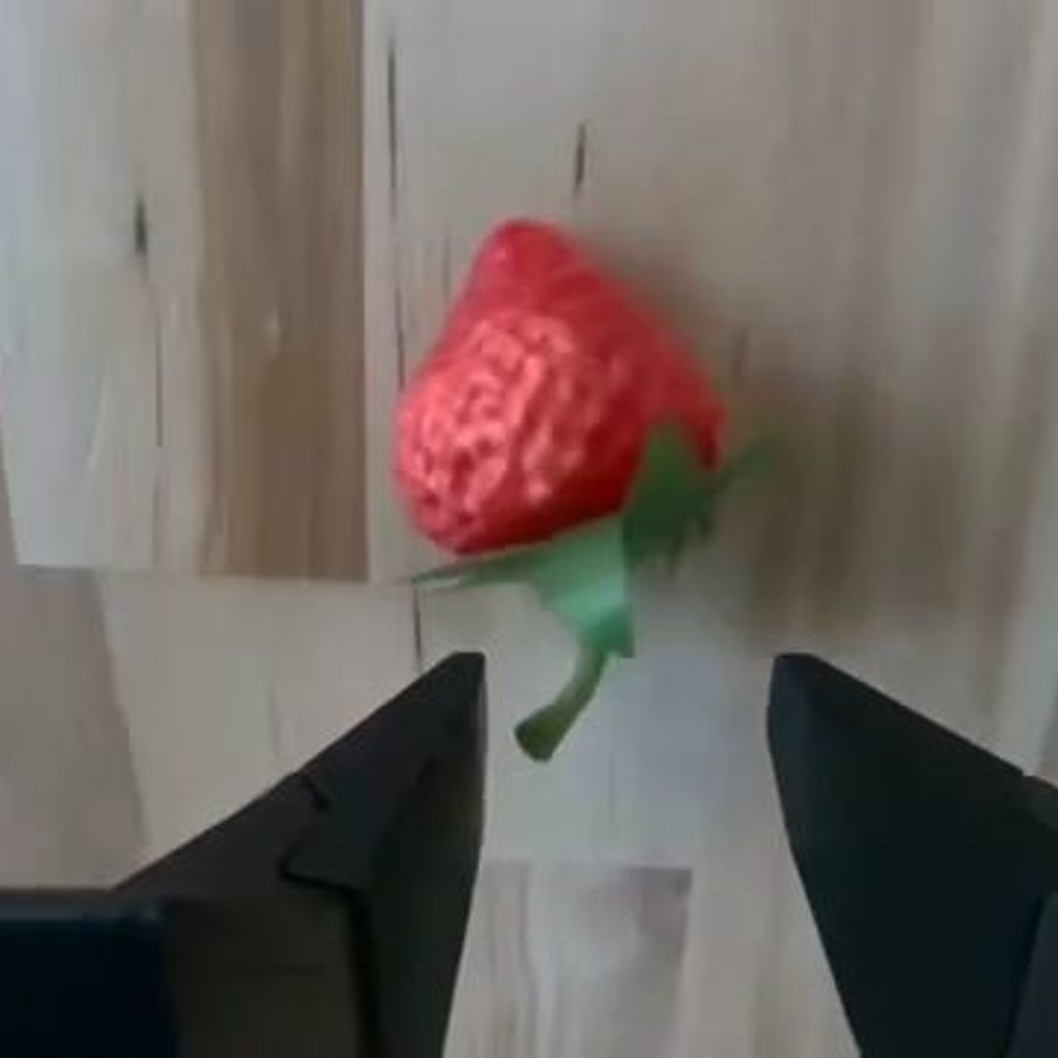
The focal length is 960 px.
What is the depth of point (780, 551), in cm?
11.9
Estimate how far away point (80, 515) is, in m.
0.118
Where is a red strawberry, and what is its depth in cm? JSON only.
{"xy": [539, 398], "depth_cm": 8.4}
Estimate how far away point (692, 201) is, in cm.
10.7
